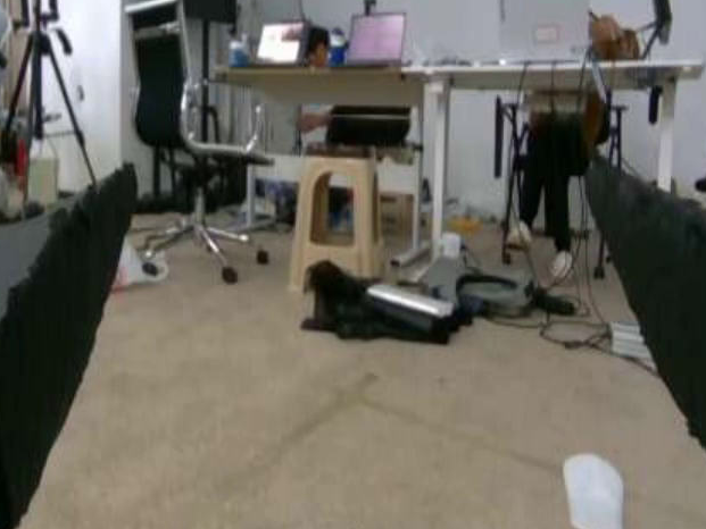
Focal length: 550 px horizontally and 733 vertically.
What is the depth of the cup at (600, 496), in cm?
104.3
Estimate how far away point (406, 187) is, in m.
2.97
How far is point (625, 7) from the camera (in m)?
3.88
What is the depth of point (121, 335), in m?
1.73
